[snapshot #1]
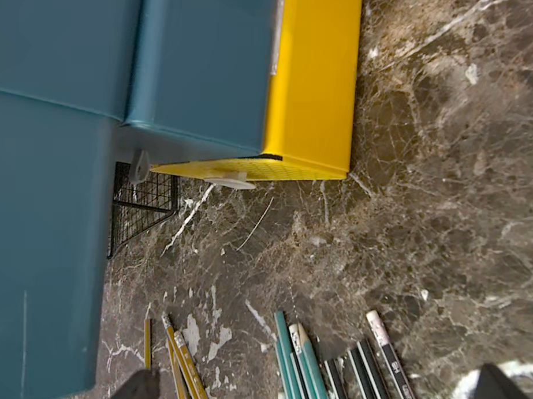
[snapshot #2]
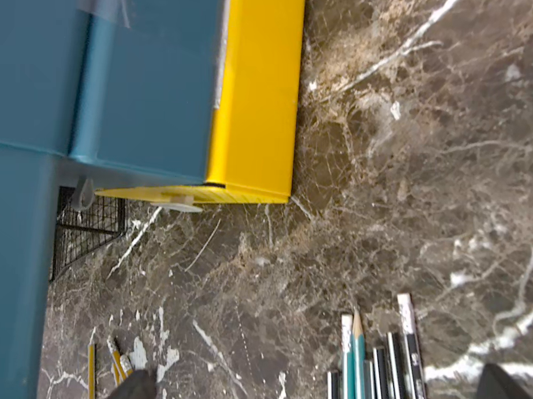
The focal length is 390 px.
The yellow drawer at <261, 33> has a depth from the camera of 0.26 m.
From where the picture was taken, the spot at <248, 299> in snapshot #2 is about 0.32 m away.
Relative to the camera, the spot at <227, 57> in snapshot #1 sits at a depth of 0.20 m.
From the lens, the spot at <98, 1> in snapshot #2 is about 0.19 m away.
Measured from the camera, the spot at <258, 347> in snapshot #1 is 0.33 m away.
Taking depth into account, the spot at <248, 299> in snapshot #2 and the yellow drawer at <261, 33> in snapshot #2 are 0.19 m apart.
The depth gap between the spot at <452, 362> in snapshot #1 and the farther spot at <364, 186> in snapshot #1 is 0.06 m.
